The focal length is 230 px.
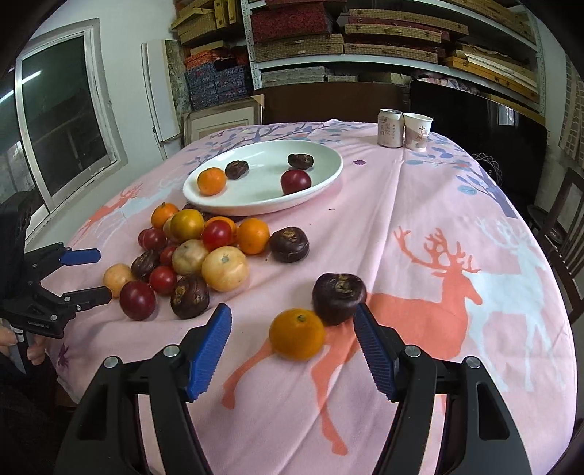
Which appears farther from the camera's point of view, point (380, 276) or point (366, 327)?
point (380, 276)

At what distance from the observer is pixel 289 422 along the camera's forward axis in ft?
0.356

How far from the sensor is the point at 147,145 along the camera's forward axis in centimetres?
118.8

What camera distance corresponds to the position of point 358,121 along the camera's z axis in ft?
3.604

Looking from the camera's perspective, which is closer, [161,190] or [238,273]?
[238,273]

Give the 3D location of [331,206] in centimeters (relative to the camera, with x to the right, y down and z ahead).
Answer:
(5.0, -5.6, 29.1)

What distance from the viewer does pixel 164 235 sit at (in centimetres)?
25.2

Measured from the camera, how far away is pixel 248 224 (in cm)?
22.6

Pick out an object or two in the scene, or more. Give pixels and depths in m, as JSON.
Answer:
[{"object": "wrinkled dark fruit", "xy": [338, 298], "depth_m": 0.162}, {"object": "small orange", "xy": [296, 333], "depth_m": 0.131}]

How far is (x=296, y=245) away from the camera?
0.215 meters

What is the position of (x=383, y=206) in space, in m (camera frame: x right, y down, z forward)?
(0.116, -0.055, 0.272)

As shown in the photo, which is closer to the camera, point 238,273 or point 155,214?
point 238,273

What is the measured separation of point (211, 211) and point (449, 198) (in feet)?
1.081

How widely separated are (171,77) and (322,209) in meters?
1.739

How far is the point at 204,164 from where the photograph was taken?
381 mm

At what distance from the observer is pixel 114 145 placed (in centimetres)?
99.4

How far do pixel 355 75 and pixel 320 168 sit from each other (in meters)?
1.204

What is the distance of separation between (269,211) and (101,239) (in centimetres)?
32.3
